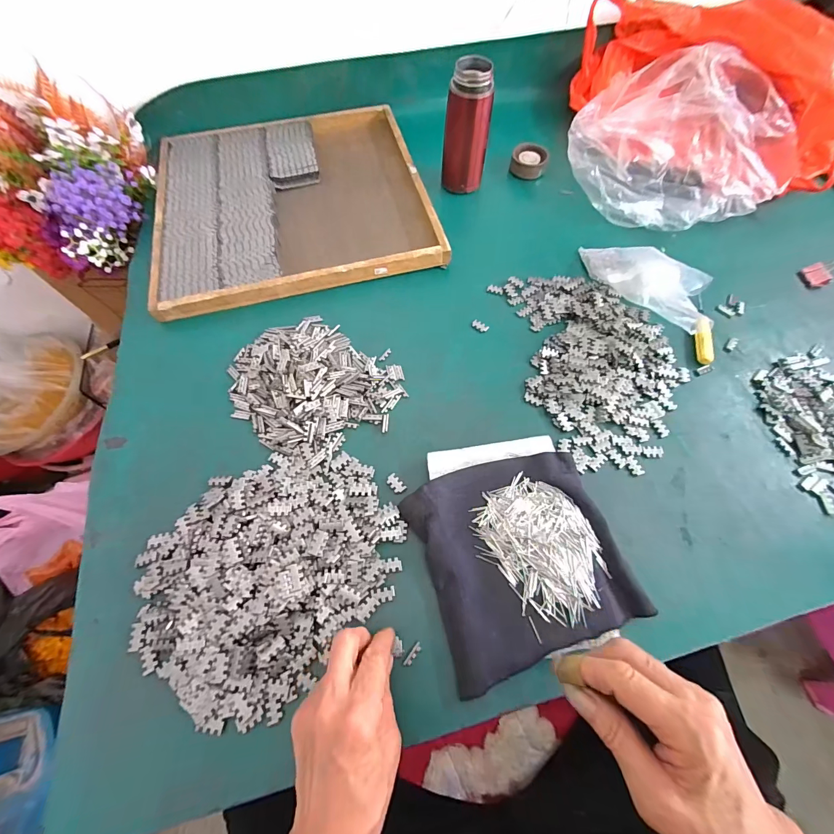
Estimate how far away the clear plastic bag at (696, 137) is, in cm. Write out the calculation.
Edge pixels: (567, 137), (797, 137)
True size ~ 34.6 cm
Apparent size = 797 - 567 = 230 px
Focal length ~ 380 px
Distance from the camera = focal length * true size / apparent size = 380 * 34.6 / 230 = 57.2 cm
